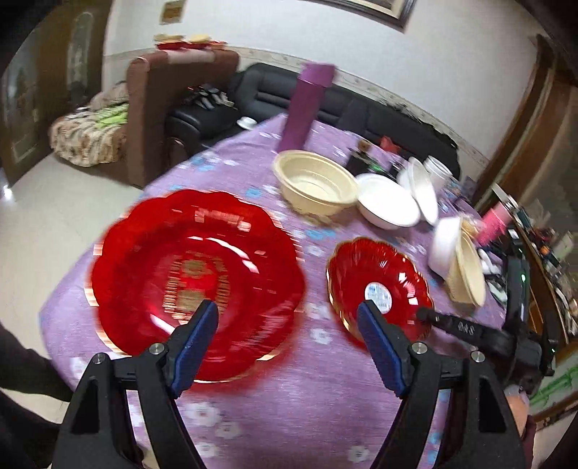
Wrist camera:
purple flask pixel:
(307, 108)
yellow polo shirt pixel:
not in this picture
range to the surface at (160, 266):
8.1 inches
the surface at (307, 426) depth:
5.8 inches
smaller red plate pixel:
(375, 277)
farther from viewpoint the surface at (357, 78) vs the white bowl seen at (386, 205):
the surface at (357, 78)
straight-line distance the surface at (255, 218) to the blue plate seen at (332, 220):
not in frame
